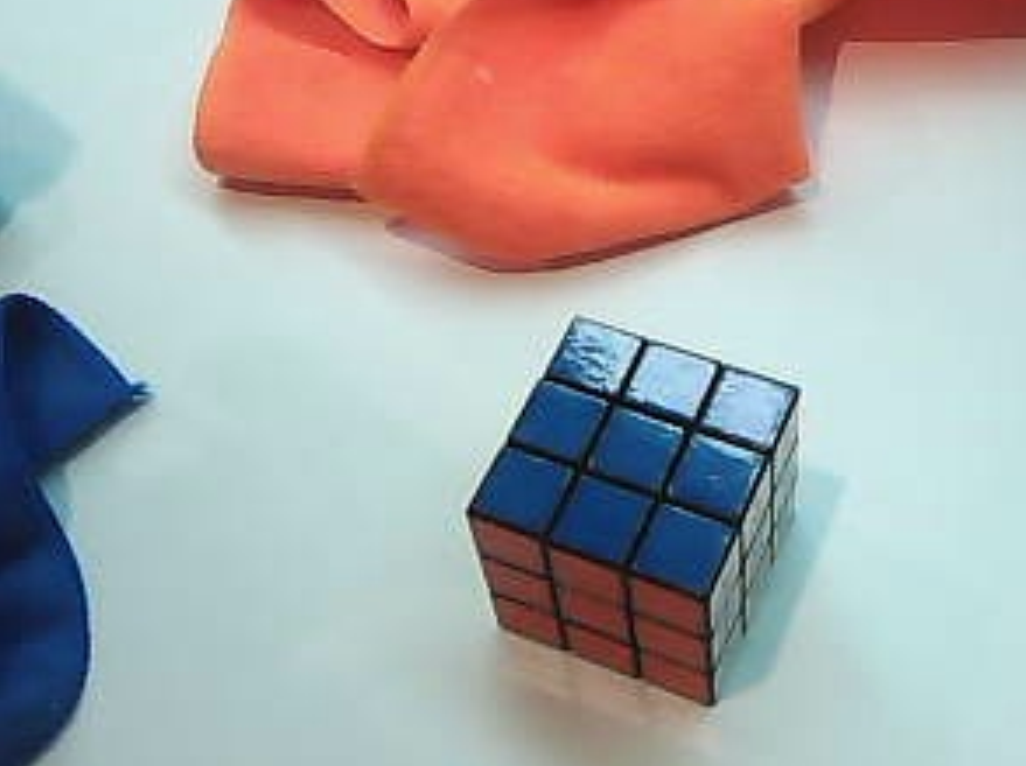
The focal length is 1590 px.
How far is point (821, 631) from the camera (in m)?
0.387
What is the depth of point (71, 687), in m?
0.380
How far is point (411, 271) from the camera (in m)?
0.459
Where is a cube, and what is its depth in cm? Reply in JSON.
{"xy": [632, 508], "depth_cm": 34.4}
